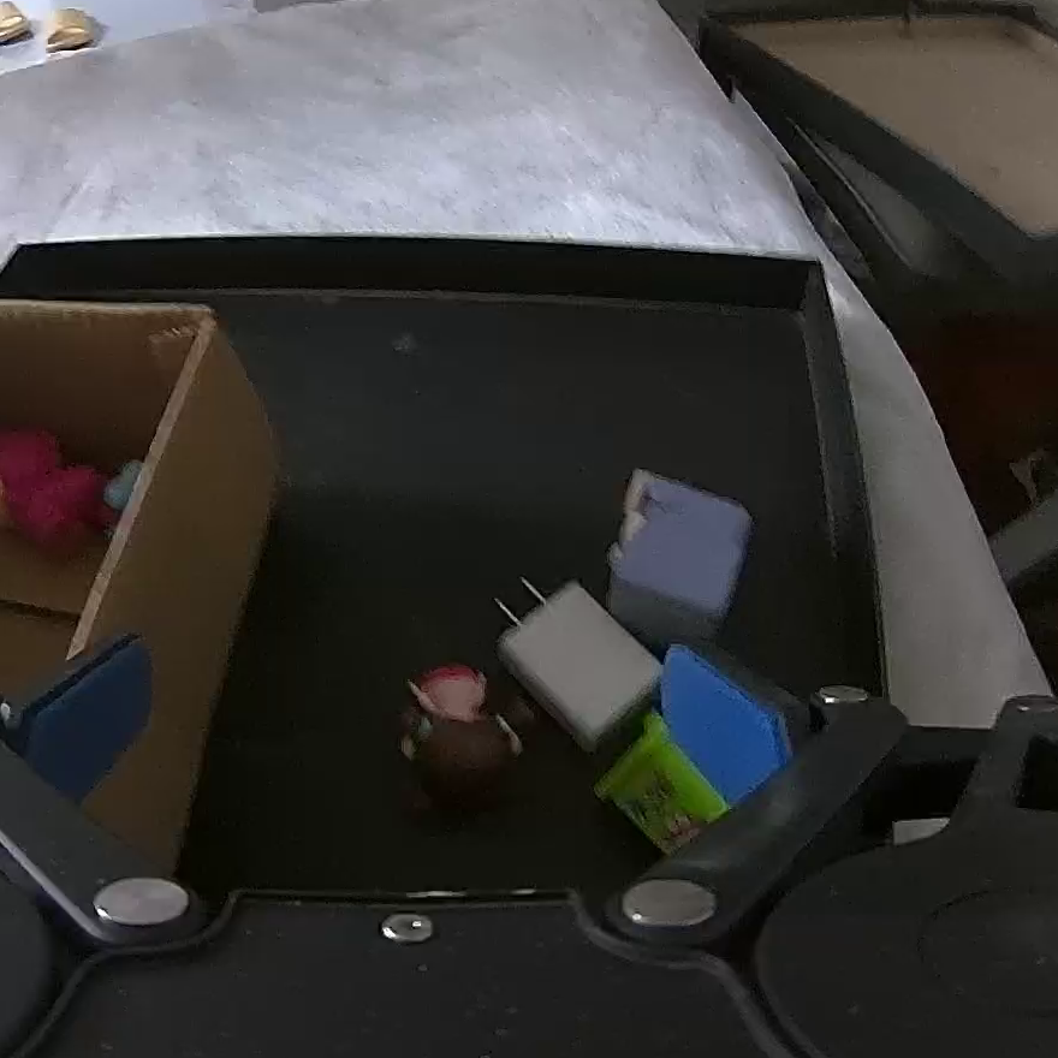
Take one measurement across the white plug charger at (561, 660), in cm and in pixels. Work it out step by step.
True span ≈ 3.5 cm
Opposite edges: (530, 692), (608, 613)
Span in pixels = √((608 − 530)² + (692 − 613)²) = 111 px
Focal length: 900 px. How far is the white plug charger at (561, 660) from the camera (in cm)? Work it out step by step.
Distance = focal length × true span / span in pixels = 900 × 3.5 / 111 = 28.4 cm
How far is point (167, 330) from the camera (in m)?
0.278
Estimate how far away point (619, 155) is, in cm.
46.4
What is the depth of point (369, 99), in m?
0.541
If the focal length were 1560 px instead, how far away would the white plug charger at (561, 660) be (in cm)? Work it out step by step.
Distance = focal length × true span / span in pixels = 1560 × 3.5 / 111 = 49.2 cm
